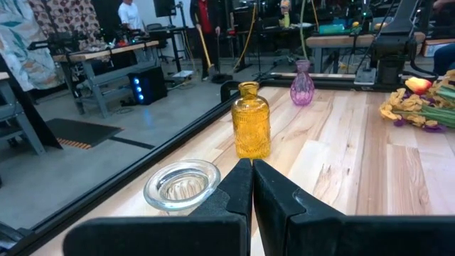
To be level with the amber vase @ (x=250, y=107), the gripper must still advance 26.1cm.
